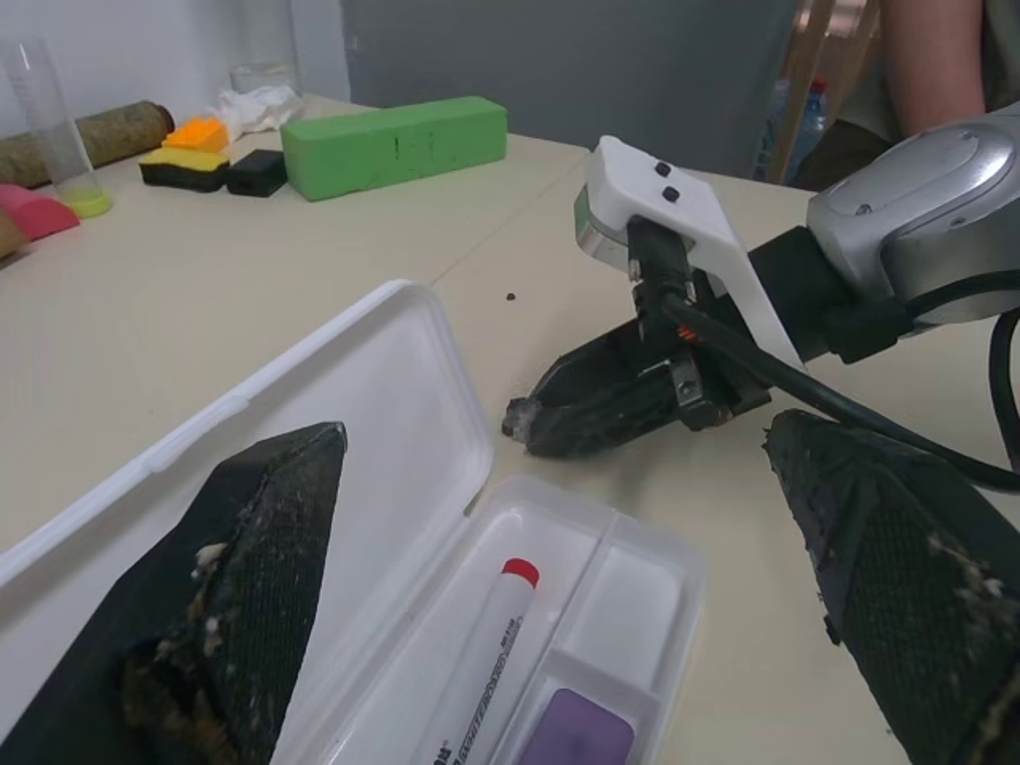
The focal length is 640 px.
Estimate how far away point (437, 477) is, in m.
0.235
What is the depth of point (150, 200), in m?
0.543
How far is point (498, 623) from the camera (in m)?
0.213
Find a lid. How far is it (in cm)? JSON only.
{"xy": [399, 399], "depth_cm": 21.7}
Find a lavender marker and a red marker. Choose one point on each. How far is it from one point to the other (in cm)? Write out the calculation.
Lavender marker: at (568, 737), depth ≈ 17.8 cm
Red marker: at (477, 668), depth ≈ 20.3 cm
Difference in the image plane ≈ 2.8 cm
Depth difference = 20.3 - 17.8 = 2.5 cm
Straight-line distance = √(difference in the image plane² + depth difference²) = √(2.8² + 2.5²) = 3.8 cm
